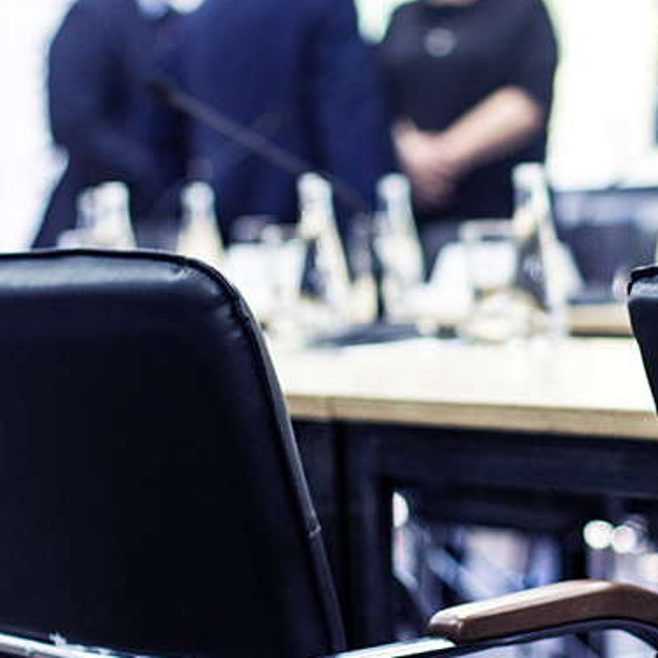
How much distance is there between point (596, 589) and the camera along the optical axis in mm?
1596

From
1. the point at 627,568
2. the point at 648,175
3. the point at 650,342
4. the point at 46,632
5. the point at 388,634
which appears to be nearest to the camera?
the point at 650,342

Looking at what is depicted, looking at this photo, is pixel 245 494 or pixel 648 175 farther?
pixel 648 175

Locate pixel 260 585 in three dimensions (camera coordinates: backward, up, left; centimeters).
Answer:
(-147, -19, 5)

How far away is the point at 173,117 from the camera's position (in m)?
5.98

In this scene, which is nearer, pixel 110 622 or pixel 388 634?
pixel 110 622

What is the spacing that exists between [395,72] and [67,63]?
3.62 ft

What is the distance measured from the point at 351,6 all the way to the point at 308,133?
0.36 metres

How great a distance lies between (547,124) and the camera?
531 cm

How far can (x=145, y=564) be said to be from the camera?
1523mm

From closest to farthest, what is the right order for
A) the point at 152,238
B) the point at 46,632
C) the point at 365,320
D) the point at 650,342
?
the point at 650,342 < the point at 46,632 < the point at 365,320 < the point at 152,238

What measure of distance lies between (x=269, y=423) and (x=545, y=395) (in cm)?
52

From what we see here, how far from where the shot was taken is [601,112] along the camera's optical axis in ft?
23.1

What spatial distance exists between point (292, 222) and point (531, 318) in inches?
97.2

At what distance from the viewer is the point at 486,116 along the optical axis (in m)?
5.32

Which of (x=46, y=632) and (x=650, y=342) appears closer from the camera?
(x=650, y=342)

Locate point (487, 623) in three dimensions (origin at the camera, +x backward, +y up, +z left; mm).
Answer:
(-1494, -223, -120)

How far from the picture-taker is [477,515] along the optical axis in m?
3.48

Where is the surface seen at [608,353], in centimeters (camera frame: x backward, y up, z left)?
(-242, -3, -34)

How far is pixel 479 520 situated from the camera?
3.47 m

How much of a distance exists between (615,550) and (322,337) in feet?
5.68

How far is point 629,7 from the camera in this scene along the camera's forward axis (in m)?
6.90

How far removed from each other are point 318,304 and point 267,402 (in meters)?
1.47
